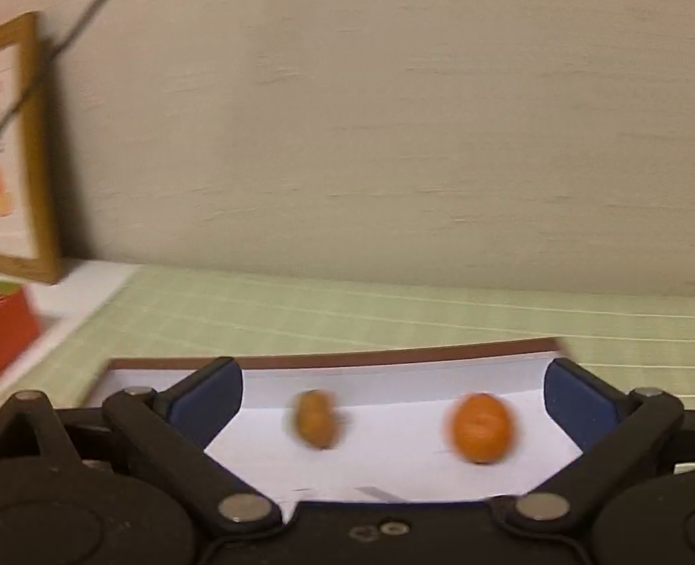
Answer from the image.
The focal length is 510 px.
The surface at x=58, y=91 is how far from the surface at x=498, y=70 (centimeters)? -> 53.4cm
Can you measure the surface at x=48, y=80 to the surface at x=144, y=81 (centimeters)? -> 17.8cm
Work out how far the surface at x=77, y=197 is from the camera's viewpoint. In centimeters, please. -> 61.0cm
